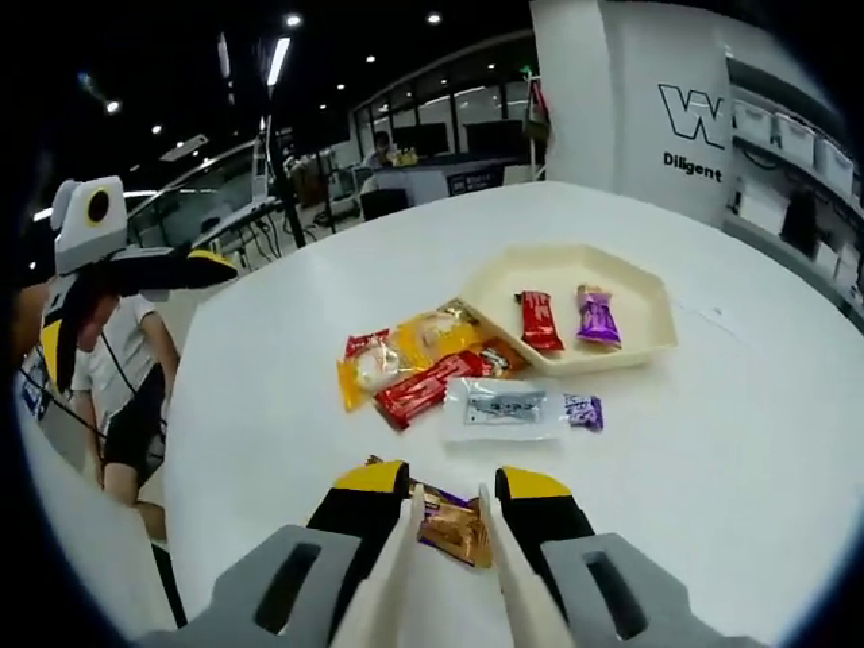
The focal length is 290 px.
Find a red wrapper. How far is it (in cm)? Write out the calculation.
Pixel: (419, 392)
Opposite edges: (384, 415), (475, 354)
Size in the image = sqrt((475 - 384)^2 + (415 - 354)^2) = 110 px
Real size: about 8.1 cm
Distance = focal length * real size / size in the image = 290 * 8.1 / 110 = 21.4 cm
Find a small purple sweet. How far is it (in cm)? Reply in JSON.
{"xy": [583, 411], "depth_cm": 17.1}
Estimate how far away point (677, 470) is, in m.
0.12
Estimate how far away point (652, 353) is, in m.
0.17
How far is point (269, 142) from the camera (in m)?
0.51
